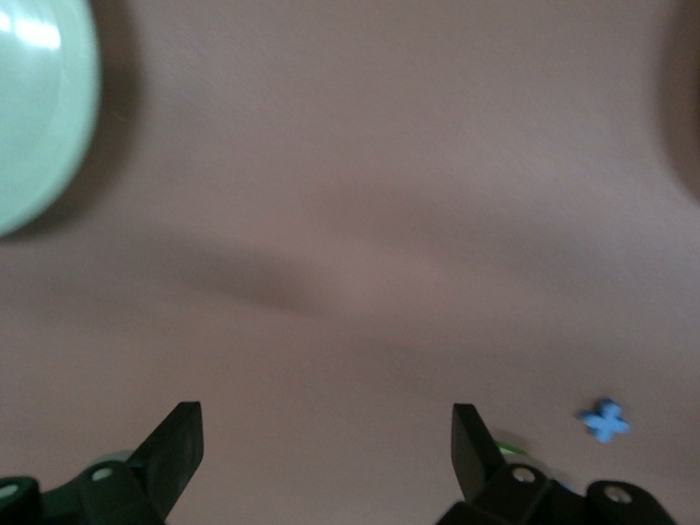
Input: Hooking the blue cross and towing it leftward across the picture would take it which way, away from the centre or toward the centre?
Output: Toward the centre
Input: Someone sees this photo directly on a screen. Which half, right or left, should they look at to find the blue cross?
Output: Right
